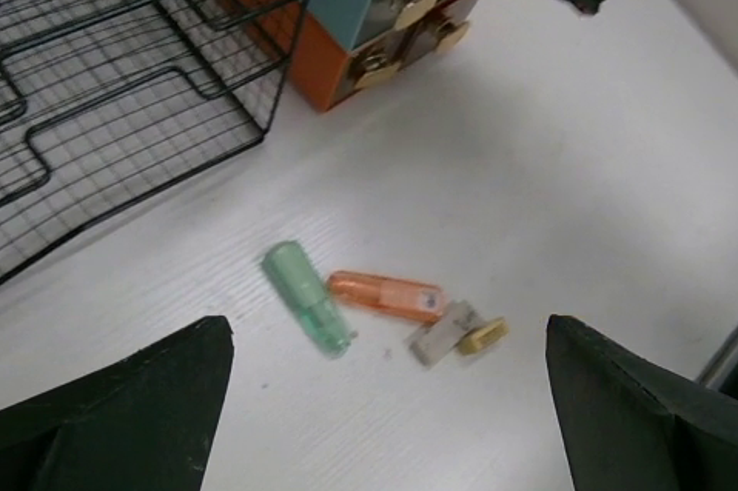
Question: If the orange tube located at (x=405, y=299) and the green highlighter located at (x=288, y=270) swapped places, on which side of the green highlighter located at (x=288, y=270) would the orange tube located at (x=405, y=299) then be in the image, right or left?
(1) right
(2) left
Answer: 2

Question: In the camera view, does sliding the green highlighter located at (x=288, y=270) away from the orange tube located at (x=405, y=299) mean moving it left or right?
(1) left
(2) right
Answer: 1

